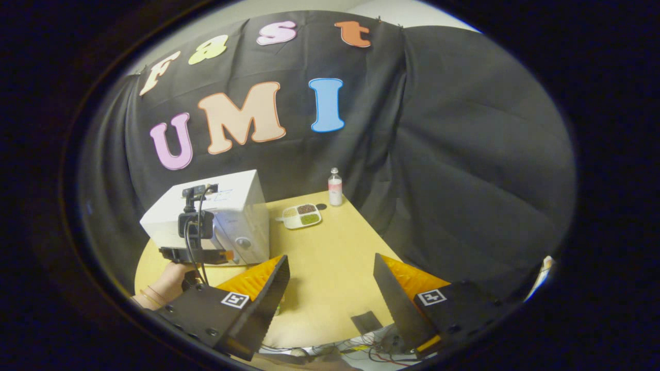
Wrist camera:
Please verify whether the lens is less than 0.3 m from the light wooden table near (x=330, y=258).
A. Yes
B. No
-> B
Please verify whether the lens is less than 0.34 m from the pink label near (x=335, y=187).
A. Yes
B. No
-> B
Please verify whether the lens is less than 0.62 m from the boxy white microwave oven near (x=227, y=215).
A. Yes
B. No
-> A
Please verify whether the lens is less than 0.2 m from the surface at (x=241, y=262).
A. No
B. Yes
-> A
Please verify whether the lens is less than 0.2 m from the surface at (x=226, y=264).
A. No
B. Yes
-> A
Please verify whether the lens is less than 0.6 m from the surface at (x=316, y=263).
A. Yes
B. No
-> A
